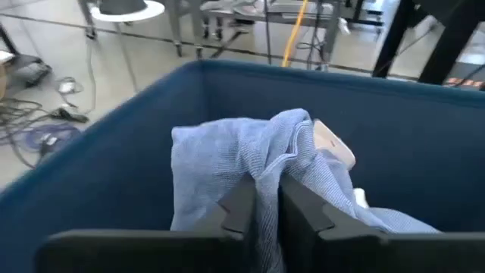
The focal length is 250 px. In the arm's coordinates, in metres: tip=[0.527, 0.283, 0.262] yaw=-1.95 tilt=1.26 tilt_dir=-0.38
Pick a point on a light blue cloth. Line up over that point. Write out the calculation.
Light blue cloth: at (227, 159)
Spot straight below the gripper: (267, 181)
Error right in the picture ≈ -0.017 m
Error up in the picture ≈ 0.007 m
Picture right, in the arm's axes = (cos(yaw), sin(yaw)) = (cos(-1.95), sin(-1.95)) = (-0.370, -0.929)
Picture up, in the arm's axes = (-sin(yaw), cos(yaw)) = (0.929, -0.370)
Move = error right × picture right + error up × picture up = -0.017 × (-0.370, -0.929) + 0.007 × (0.929, -0.370) = (0.013, 0.013) m
New position = tip + move = (0.527, 0.283) + (0.013, 0.013) = (0.540, 0.296) m
Distance to move = √(0.013² + 0.013²) = 0.018 m
Lined up before the move (within 0.02 m)? 0.018 < 0.02, so yes
